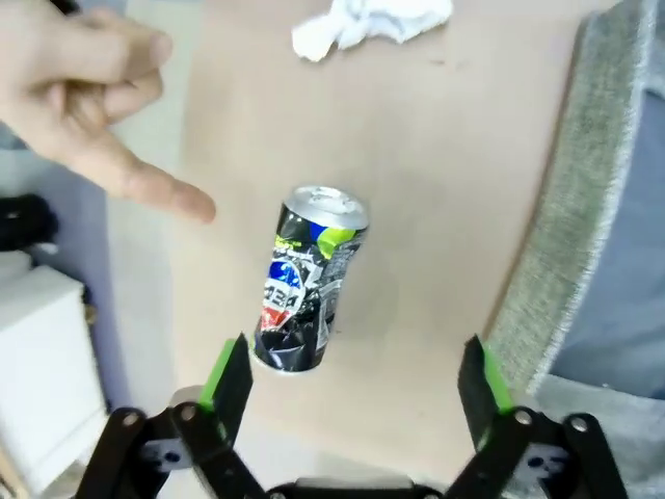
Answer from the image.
Prompt: If I'm looking through this camera, how far away is the dark printed can at (x=313, y=282) (cm)? Roughly is fine.
Response: 22

Prompt: What's the distance from my viewpoint to the spot at (x=636, y=141) (cm)? Roughly is fine.
Response: 17

Prompt: Need depth of the spot at (x=357, y=67) from the camera. Measure in cm. Roughly is fine.
Response: 21

Prompt: Between the spot at (x=100, y=88) and the spot at (x=548, y=159), what's closest to the camera?
Response: spot at (x=100, y=88)

